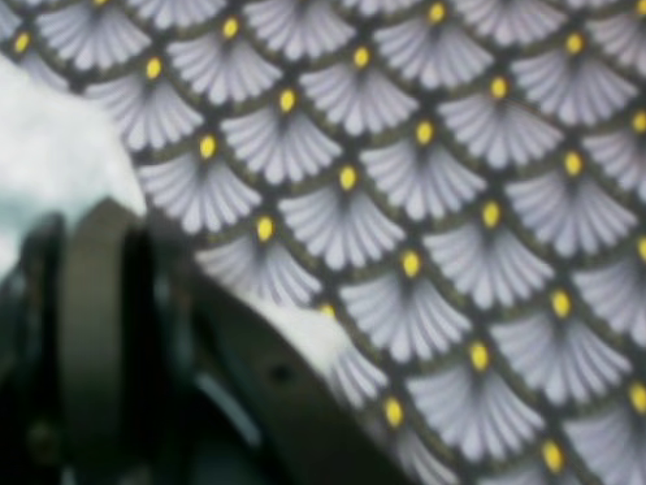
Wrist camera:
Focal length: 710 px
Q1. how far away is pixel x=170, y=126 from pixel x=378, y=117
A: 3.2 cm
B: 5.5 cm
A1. B

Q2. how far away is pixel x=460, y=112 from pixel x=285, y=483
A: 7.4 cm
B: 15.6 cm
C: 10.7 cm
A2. B

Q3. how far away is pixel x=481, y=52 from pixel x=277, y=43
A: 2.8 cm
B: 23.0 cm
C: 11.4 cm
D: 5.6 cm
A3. D

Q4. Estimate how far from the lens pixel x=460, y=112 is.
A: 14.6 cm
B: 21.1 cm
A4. B

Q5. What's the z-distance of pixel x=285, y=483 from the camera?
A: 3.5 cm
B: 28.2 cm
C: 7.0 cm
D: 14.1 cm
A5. C

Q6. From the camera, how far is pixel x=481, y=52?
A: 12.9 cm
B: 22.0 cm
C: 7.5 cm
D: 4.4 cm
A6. B

